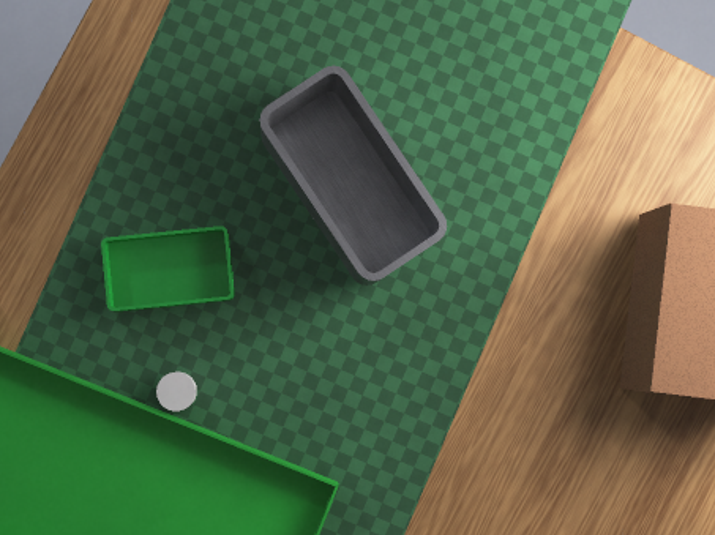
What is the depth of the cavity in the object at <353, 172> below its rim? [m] 0.060
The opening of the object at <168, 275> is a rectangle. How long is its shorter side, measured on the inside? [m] 0.056
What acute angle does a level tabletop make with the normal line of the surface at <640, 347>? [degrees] 0
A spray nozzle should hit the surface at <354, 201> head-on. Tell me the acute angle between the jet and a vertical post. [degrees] 0
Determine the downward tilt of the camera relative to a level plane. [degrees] 84
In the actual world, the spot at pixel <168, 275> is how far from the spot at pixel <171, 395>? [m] 0.101
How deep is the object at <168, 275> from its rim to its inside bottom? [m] 0.017
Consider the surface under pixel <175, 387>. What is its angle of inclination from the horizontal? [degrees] 0
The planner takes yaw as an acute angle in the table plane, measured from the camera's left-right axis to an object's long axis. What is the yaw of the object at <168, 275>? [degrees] 6
